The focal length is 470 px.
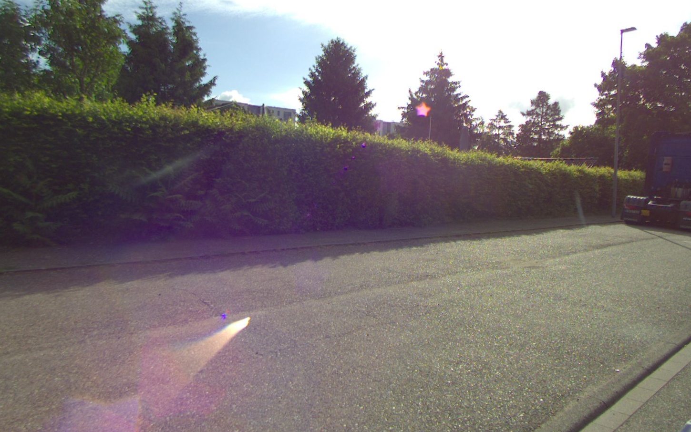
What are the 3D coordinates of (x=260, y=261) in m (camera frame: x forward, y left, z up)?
(7.14, 1.29, -0.66)

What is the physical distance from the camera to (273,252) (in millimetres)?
7923

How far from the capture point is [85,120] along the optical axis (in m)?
7.41

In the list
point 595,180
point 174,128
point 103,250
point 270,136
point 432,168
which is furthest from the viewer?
point 595,180

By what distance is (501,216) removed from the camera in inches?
647

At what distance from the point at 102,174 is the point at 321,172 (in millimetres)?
4624

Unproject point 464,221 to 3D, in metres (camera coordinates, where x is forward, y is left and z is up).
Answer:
(14.71, -3.63, -0.15)

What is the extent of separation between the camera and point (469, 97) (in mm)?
39138

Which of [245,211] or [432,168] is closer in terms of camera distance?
[245,211]

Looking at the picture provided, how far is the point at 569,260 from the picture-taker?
9336mm

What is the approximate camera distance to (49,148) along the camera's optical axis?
7013 mm

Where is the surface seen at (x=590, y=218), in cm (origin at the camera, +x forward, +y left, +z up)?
(1929, -965, -6)

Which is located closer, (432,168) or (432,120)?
(432,168)

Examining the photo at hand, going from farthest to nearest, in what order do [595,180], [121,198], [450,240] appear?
[595,180], [450,240], [121,198]

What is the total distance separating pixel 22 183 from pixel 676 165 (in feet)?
79.5

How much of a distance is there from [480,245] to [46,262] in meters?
8.06

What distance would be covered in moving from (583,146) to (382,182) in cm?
4072

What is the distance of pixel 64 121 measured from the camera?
281 inches

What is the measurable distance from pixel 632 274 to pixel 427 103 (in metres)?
32.4

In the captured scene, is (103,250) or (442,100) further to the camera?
(442,100)

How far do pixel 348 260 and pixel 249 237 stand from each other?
7.22 ft

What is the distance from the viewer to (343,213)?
11.2m

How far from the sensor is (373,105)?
1583 inches
